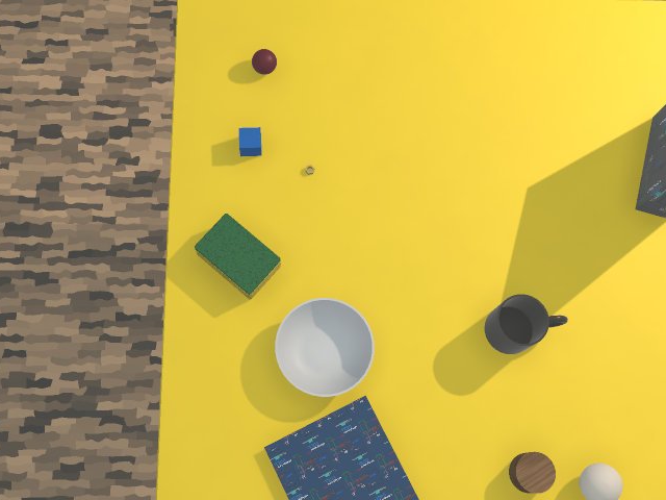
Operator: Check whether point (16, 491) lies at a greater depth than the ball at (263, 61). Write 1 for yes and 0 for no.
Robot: 1
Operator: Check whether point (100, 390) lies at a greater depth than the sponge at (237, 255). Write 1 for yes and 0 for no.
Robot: 1
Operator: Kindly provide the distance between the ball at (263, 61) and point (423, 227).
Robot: 0.36 m
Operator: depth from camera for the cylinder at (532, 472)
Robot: 1.14 m
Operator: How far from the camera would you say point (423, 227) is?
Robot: 1.27 m
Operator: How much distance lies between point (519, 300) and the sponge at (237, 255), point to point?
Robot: 0.41 m
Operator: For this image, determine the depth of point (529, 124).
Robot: 1.32 m
